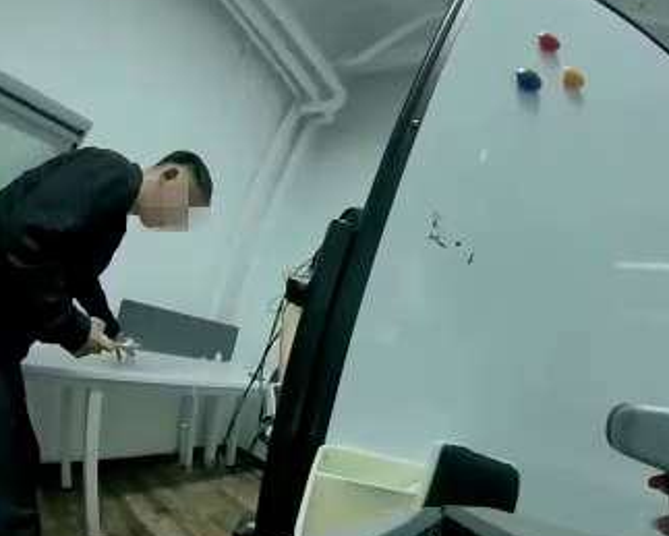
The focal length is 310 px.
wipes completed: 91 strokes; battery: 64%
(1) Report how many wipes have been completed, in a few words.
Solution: 91 strokes
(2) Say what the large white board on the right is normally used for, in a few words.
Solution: Writing and drawing with markers
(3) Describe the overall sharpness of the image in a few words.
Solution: Somewhat soft and grainy
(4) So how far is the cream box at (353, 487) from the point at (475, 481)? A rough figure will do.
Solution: 8 cm.
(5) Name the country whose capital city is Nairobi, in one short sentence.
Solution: Nairobi is the capital of Kenya.
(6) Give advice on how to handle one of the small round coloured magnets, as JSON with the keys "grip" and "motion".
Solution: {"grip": "pinch it gently by its sides", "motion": "pull it straight away from the surface"}
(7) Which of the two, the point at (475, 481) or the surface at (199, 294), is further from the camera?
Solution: The surface at (199, 294).
